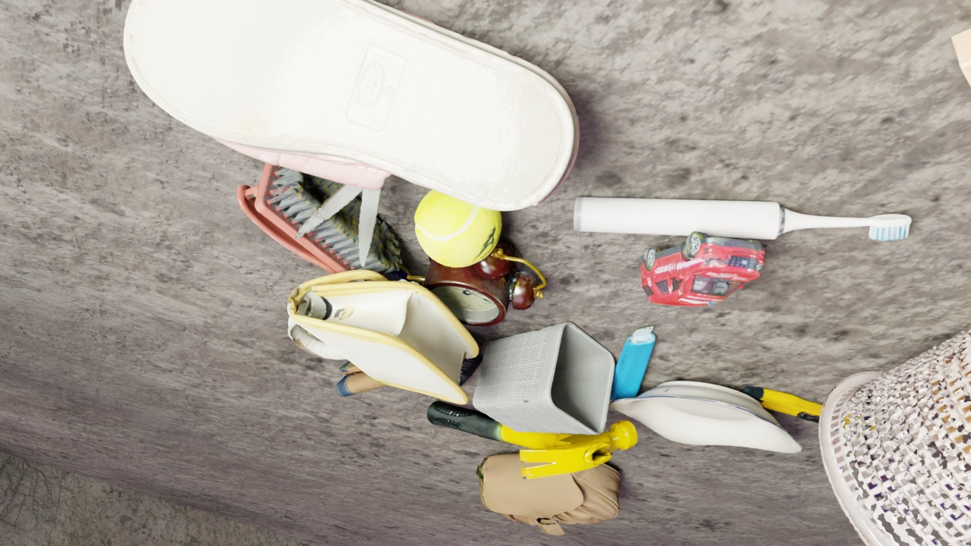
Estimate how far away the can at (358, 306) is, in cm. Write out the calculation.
Edge pixels: (301, 296), (405, 318)
Physical span across the view: about 10.7 cm
Span in the image = sqrt((405 - 301)^2 + (318 - 296)^2) = 106 px
Focal length: about 700 px
Depth = focal length * physical span / span in the image = 700 * 10.7 / 106 = 70.7 cm
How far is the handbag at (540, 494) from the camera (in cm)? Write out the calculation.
Edge pixels: (479, 488), (618, 504)
Physical span across the view: about 20.6 cm
Span in the image = sqrt((618 - 479)^2 + (504 - 488)^2) = 140 px
Depth = focal length * physical span / span in the image = 700 * 20.6 / 140 = 103.0 cm
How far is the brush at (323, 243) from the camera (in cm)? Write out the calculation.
Edge pixels: (241, 185), (406, 272)
Physical span across the view: about 15.5 cm
Span in the image = sqrt((406 - 241)^2 + (272 - 185)^2) = 187 px
Depth = focal length * physical span / span in the image = 700 * 15.5 / 187 = 58.0 cm
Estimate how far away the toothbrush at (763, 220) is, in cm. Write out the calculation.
Edge pixels: (574, 211), (910, 226)
Physical span across the view: about 23.5 cm
Span in the image = sqrt((910 - 574)^2 + (226 - 211)^2) = 336 px
Depth = focal length * physical span / span in the image = 700 * 23.5 / 336 = 49.0 cm
